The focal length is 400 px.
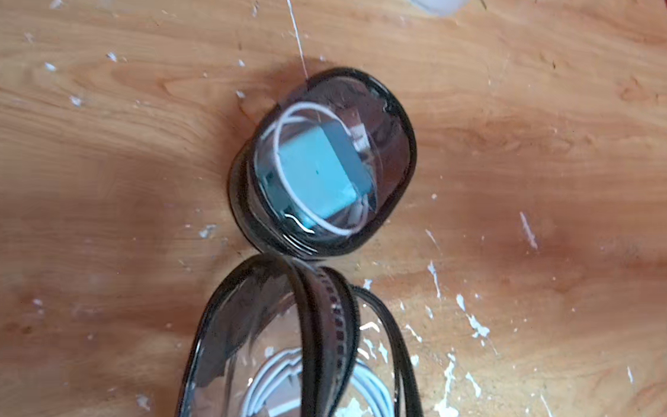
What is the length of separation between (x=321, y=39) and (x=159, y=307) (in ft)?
0.589

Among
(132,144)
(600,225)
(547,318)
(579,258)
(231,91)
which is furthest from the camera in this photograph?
(600,225)

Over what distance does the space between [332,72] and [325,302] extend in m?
0.136

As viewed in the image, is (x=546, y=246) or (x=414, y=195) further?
(x=546, y=246)

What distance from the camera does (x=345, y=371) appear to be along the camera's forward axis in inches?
3.75

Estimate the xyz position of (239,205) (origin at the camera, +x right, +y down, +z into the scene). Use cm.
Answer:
(-4.5, -0.1, 18.9)

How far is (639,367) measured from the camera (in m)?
0.331

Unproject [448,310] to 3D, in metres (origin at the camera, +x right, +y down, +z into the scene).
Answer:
(0.071, 0.060, 0.252)

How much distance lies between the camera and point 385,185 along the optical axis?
0.690ft

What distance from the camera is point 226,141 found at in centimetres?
20.9

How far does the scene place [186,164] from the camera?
19.6 cm

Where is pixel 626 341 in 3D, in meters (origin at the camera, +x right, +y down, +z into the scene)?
(0.235, 0.101, 0.331)

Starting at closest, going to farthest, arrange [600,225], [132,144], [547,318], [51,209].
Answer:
[51,209] → [132,144] → [547,318] → [600,225]

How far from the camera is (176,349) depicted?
173mm

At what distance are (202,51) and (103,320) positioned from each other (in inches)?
5.41

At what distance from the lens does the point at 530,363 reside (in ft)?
0.902

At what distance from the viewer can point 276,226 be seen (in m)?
0.177

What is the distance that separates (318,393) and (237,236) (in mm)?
123

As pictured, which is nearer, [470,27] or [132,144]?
[132,144]

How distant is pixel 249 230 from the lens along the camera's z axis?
19.1 cm

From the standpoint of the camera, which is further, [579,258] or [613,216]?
[613,216]

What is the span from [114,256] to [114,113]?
64mm

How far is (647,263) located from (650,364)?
0.279ft
